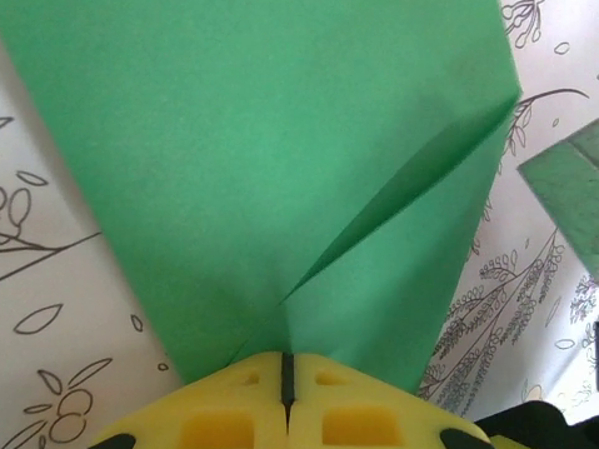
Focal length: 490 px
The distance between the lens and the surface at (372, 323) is 4.3 inches.
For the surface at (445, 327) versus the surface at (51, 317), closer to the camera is the surface at (51, 317).
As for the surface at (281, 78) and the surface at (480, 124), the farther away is the surface at (480, 124).
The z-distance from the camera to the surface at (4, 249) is 2.5 inches.
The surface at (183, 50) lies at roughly 2.8 inches from the camera.
